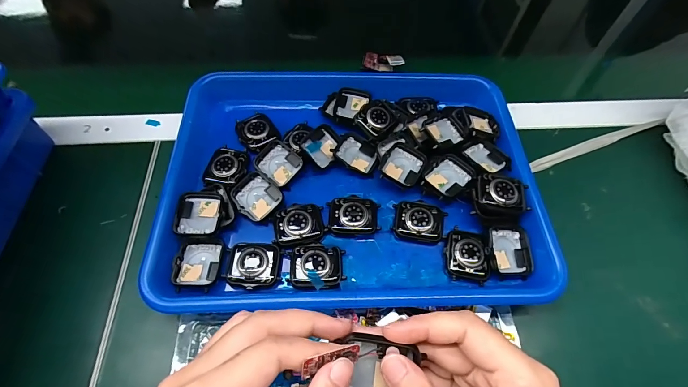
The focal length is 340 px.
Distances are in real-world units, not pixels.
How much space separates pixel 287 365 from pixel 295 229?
14.9 centimetres

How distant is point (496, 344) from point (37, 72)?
1.400 metres

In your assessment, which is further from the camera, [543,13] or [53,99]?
[543,13]

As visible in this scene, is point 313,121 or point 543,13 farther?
point 543,13

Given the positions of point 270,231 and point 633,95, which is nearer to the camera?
point 270,231

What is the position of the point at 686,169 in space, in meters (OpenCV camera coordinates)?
(0.352, -0.025, 0.345)

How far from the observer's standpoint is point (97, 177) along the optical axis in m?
0.384

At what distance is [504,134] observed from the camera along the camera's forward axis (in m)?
0.338

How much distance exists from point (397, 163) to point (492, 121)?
120 mm

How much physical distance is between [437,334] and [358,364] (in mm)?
50

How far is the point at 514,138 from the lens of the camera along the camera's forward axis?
0.333m

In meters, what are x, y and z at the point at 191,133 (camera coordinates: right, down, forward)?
(-0.150, -0.059, 0.330)

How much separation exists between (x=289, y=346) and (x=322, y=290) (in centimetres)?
11.2

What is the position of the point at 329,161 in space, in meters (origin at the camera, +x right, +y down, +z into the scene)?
(-0.014, -0.032, 0.333)

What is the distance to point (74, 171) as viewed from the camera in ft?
1.186

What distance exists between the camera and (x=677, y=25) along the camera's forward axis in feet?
2.346

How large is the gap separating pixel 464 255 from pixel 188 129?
0.281m

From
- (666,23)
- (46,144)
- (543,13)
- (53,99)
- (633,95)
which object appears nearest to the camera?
(46,144)

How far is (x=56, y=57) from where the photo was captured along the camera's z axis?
1.121m

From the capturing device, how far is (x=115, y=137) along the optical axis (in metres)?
0.381

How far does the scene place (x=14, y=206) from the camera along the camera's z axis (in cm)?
31.3

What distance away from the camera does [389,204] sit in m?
0.311

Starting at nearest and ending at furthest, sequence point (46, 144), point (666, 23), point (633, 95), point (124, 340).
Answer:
point (124, 340) < point (46, 144) < point (666, 23) < point (633, 95)
